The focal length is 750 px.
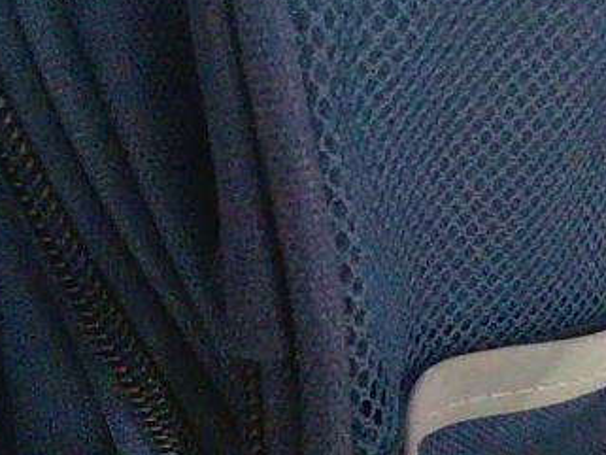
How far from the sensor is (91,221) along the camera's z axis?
0.294ft

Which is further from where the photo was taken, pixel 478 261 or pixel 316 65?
pixel 478 261

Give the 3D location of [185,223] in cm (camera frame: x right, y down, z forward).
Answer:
(-1.3, 0.0, 8.4)

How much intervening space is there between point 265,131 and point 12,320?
5.5cm

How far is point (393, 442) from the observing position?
78mm

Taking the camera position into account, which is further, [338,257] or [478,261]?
[478,261]

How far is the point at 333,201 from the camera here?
0.07 meters

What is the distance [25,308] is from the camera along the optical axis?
0.335 feet

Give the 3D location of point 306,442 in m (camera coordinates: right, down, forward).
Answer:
(0.000, 0.021, 0.070)

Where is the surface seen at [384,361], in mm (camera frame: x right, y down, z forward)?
(8, 14, 76)

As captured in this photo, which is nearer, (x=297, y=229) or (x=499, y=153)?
(x=297, y=229)

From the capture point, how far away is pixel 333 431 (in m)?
0.07

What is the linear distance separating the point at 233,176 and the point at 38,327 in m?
0.05

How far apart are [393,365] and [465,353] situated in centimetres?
2.2

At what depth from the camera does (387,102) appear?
84 millimetres

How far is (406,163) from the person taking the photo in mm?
88

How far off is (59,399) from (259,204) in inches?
2.08

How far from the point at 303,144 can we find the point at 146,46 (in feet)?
0.08

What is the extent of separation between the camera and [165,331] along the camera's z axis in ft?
0.30

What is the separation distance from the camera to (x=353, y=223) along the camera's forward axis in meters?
0.07

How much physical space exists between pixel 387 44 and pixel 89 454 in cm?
7.0
